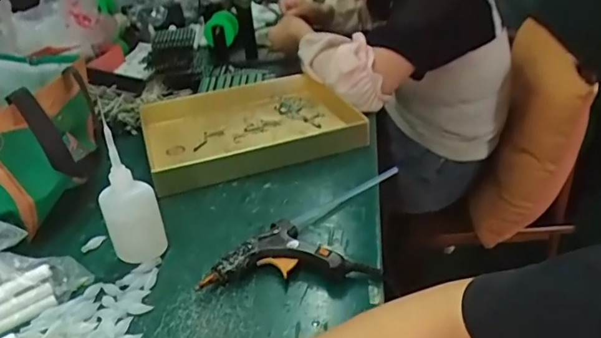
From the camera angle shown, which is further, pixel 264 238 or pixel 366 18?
pixel 366 18

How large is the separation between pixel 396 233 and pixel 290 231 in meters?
0.769

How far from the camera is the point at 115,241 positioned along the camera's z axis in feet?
1.697

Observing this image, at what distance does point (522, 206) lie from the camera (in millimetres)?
1006

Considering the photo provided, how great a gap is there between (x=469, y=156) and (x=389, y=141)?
19.9 cm

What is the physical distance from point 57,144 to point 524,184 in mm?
833

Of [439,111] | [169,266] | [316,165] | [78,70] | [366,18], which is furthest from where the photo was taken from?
[366,18]

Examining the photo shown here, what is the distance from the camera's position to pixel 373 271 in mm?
483

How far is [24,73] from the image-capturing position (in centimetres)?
59.4

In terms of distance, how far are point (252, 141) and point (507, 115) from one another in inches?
27.74

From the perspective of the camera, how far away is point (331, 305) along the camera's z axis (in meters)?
0.459

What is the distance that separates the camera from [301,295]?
0.473m

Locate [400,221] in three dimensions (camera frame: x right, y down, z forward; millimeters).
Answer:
(249, 129, 1205)

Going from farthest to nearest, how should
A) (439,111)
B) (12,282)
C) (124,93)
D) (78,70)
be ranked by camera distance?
1. (439,111)
2. (124,93)
3. (78,70)
4. (12,282)

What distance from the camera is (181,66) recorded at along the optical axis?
912 millimetres

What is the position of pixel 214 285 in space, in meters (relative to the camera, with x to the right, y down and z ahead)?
(-0.085, 0.115, 0.478)

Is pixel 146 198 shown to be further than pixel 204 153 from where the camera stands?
No

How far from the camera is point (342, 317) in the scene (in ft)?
1.486

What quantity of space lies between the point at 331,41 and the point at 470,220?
61.8cm

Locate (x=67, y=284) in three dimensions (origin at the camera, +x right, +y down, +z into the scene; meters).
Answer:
(-0.235, 0.116, 0.489)

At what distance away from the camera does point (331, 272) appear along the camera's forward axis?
1.592 ft

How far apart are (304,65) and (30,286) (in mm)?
559

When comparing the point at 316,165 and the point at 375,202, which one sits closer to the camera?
the point at 375,202
